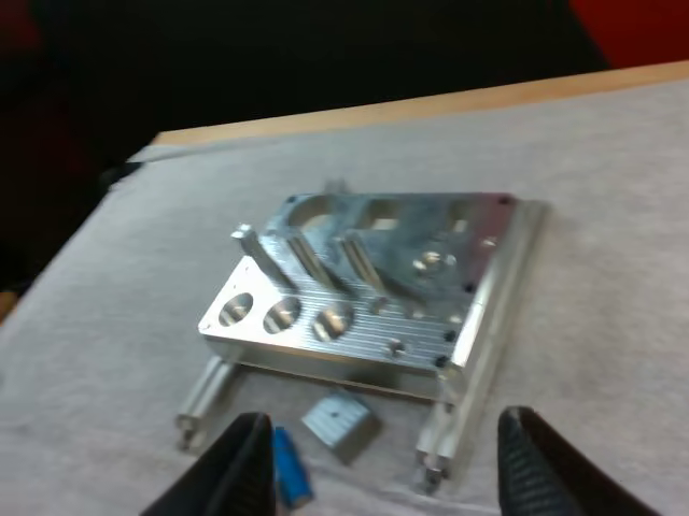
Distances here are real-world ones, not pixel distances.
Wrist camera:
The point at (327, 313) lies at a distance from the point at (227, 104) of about 97.5 cm.
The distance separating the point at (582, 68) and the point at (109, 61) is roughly 100.5 cm.
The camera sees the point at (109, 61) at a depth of 146.3 cm.
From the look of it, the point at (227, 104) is 139.1 cm from the camera.
